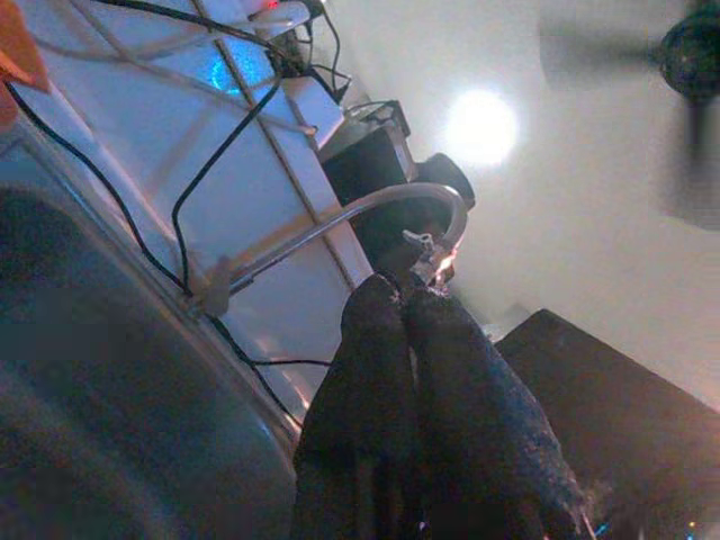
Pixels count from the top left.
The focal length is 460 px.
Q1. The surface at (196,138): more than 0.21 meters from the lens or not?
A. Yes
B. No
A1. A. Yes

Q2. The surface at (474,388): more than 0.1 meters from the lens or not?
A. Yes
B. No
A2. B. No

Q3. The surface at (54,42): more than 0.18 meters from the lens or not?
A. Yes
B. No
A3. A. Yes

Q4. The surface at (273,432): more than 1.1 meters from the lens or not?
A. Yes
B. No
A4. B. No

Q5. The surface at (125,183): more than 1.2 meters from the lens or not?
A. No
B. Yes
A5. A. No

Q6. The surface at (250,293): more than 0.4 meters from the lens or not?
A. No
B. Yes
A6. B. Yes

